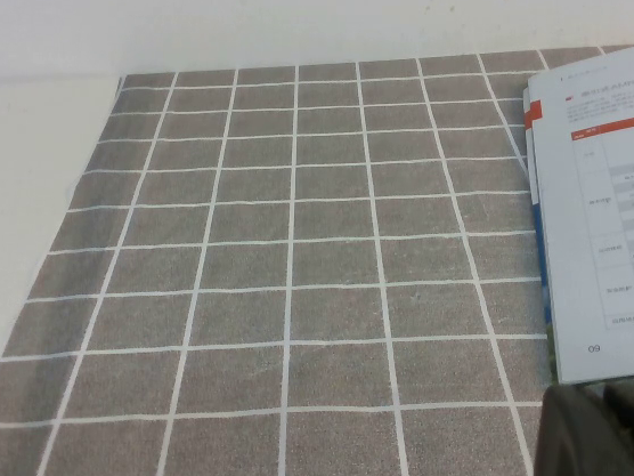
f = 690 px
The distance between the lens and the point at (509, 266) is 0.384 m.
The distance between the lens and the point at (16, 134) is 0.528 m.
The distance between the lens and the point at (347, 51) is 0.595 m.
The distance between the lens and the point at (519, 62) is 0.583 m.
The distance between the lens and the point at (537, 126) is 0.485 m.
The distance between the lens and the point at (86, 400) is 0.325 m.
